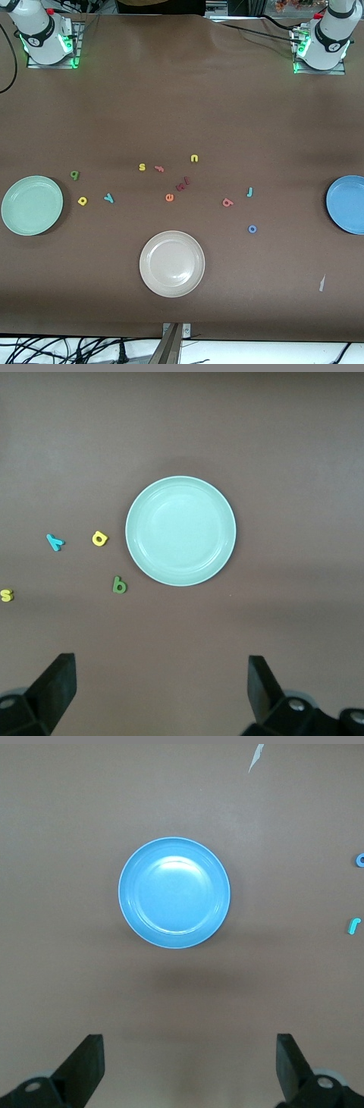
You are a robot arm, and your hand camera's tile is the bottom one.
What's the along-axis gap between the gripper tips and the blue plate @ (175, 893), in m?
0.38 m

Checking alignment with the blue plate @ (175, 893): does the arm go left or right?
left

